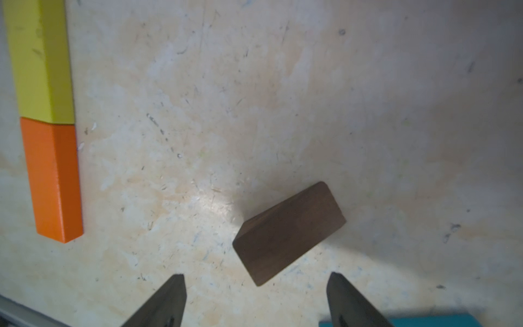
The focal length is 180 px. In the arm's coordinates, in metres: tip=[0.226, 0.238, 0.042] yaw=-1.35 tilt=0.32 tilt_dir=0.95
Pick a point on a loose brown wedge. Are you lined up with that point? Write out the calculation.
Loose brown wedge: at (289, 232)
Where the gripper would land: (260, 274)
Gap right in the image ≈ 0.014 m
Gap up in the image ≈ 0.021 m
Image right, in the arm's axes = (cos(yaw), sin(yaw)) = (cos(-1.35), sin(-1.35)) = (0.219, -0.976)
Image up, in the arm's axes = (-sin(yaw), cos(yaw)) = (0.976, 0.219)
Move = gap right * image right + gap up * image up = 0.014 * (0.219, -0.976) + 0.021 * (0.976, 0.219) = (0.024, -0.009) m
Goal = tip + move = (0.226, 0.238) + (0.024, -0.009) = (0.250, 0.229) m
Distance to move = sqrt(0.024^2 + (-0.009)^2) = 0.026 m
Lined up (within 0.02 m)? 0.026 >= 0.02, so no
